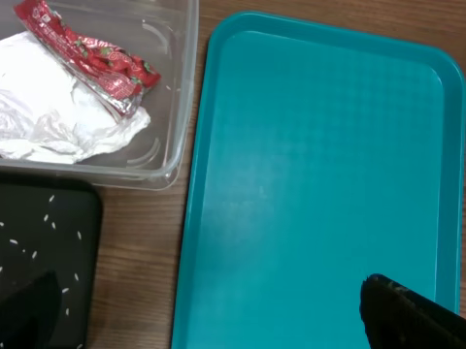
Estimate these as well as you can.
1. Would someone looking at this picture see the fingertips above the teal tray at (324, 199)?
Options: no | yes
no
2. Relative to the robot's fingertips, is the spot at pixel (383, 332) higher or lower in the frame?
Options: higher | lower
lower
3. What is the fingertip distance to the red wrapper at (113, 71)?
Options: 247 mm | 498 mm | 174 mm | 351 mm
247 mm
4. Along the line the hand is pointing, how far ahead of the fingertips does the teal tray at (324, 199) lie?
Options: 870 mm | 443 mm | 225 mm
225 mm
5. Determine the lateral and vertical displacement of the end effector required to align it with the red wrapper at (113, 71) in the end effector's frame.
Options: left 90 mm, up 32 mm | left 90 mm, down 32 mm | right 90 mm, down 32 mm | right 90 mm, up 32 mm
left 90 mm, up 32 mm
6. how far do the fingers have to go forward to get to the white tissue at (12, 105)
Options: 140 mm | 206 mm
206 mm
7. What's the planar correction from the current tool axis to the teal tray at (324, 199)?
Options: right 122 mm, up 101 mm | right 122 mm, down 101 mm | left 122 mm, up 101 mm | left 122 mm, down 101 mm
right 122 mm, down 101 mm
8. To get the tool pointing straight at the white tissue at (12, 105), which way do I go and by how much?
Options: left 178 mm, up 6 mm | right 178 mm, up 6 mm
left 178 mm, up 6 mm
